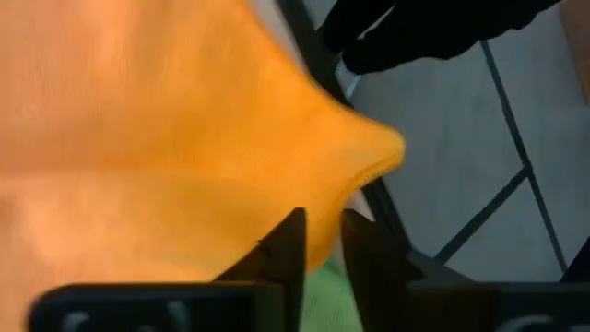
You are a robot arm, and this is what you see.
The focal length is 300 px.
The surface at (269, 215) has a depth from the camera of 6.3 inches.
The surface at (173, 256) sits 5.6 inches from the camera.
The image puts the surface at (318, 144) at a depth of 6.1 inches.
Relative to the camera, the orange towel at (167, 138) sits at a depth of 5.7 inches.
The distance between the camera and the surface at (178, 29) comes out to 5.8 inches.
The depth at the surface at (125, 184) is 5.3 inches.
